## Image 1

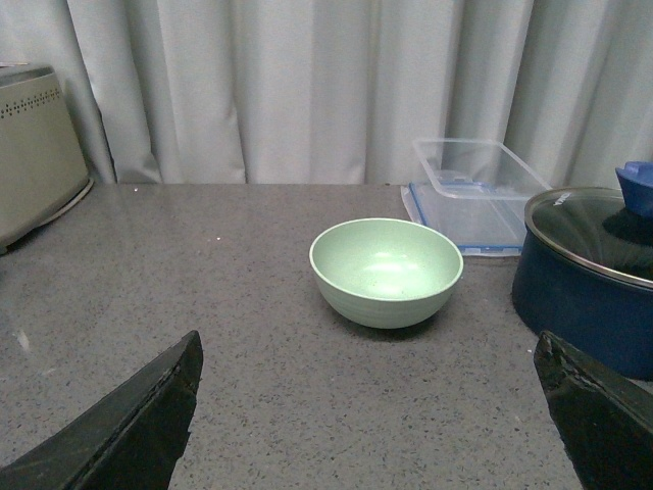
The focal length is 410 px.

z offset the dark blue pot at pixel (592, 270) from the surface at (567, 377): 20.6 centimeters
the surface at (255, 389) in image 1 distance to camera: 31.4 centimeters
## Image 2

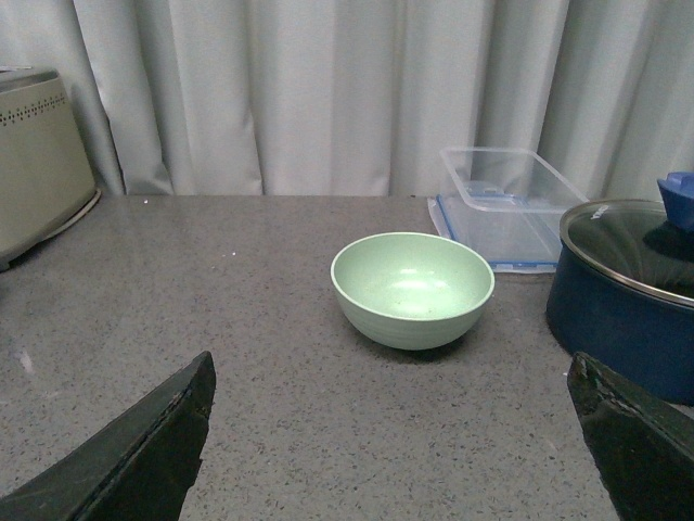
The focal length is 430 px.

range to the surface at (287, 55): 56.2 centimeters
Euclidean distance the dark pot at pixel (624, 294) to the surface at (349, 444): 21.7 centimeters
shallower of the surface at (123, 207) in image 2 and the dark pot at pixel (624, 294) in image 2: the dark pot at pixel (624, 294) in image 2
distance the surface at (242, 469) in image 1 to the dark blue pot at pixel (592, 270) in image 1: 27.9 centimeters
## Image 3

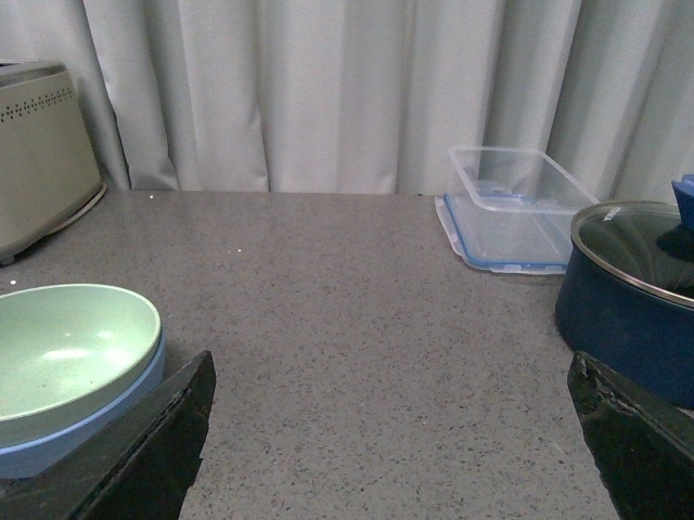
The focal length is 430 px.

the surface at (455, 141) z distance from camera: 62.2 centimeters
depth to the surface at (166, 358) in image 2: 36.5 centimeters
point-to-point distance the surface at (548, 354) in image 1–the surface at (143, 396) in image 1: 8.8 centimeters
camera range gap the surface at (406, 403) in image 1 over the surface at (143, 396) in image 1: 22.8 centimeters
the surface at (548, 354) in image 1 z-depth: 9.4 centimeters
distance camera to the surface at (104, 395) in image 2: 33.0 centimeters
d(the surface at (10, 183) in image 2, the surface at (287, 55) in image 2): 35.9 centimeters
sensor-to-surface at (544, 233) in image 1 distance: 33.7 centimeters
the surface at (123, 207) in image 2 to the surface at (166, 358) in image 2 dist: 36.7 centimeters
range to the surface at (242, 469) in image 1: 25.9 centimeters
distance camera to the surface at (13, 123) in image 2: 48.3 centimeters
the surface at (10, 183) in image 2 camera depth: 48.1 centimeters
